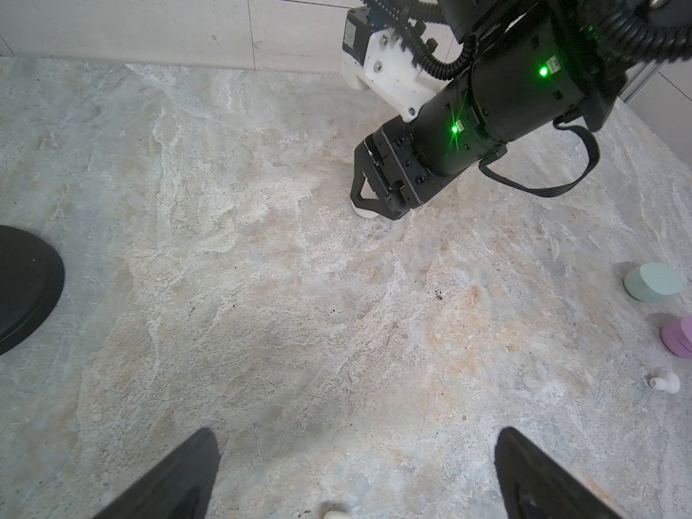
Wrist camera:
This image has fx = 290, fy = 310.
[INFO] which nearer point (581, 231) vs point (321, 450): point (321, 450)
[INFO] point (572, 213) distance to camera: 37.7 cm
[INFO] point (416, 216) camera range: 33.3 cm
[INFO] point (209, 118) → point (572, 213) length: 47.8 cm
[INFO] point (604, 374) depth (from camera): 27.0 cm
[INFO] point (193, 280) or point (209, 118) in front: point (193, 280)
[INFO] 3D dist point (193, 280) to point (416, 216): 23.6 cm
